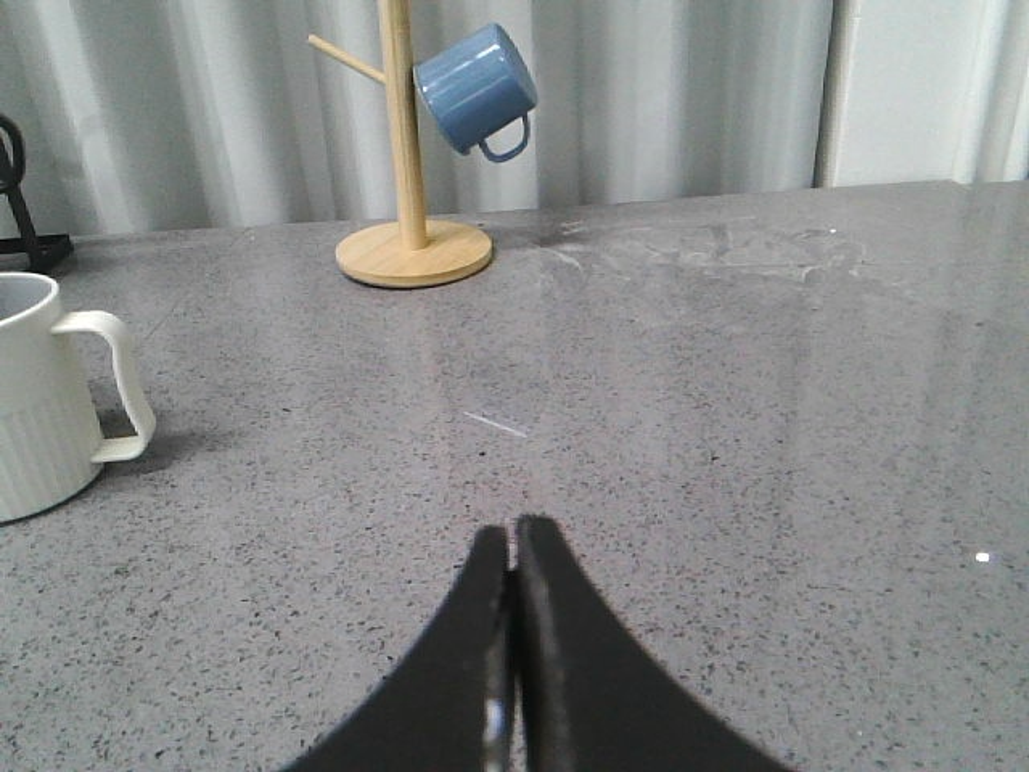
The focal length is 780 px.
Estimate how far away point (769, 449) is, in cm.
37.8
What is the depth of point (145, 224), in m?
0.773
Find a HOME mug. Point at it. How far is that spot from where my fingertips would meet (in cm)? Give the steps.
Where the fingertips would meet: pixel (525, 583), depth ≈ 11.7 cm
HOME mug: pixel (476, 87), depth ≈ 54.8 cm
Ahead = object depth - fingertip depth = 54.8 - 11.7 = 43.1 cm
Right of the fingertips ≈ -3.1 cm
Down from the fingertips ≈ -22.7 cm
Total distance = √(ahead² + right² + down²) = √(43.1² + (-3.1)² + (-22.7)²) = 48.8 cm
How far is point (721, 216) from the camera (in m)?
0.706
